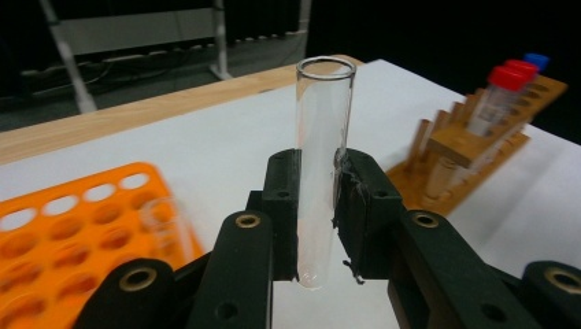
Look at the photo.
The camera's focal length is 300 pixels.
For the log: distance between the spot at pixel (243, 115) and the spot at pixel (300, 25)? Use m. 2.491 m
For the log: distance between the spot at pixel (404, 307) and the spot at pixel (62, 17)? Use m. 1.867 m
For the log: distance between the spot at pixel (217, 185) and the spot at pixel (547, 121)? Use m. 0.875 m
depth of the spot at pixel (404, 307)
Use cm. 6.7 cm
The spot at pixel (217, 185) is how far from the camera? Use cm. 27.9 cm
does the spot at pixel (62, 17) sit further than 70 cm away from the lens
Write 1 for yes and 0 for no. 1
